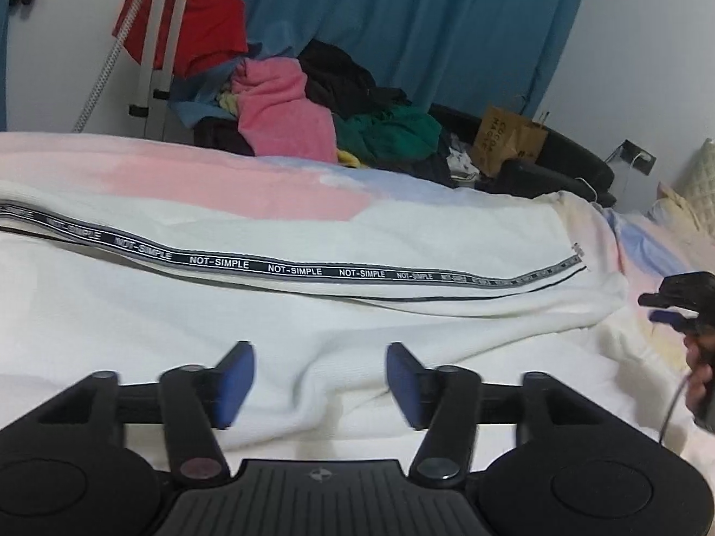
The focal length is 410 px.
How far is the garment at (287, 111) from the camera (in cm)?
124.8
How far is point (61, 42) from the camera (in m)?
1.149
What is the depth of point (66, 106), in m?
1.295
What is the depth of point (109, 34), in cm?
119.7
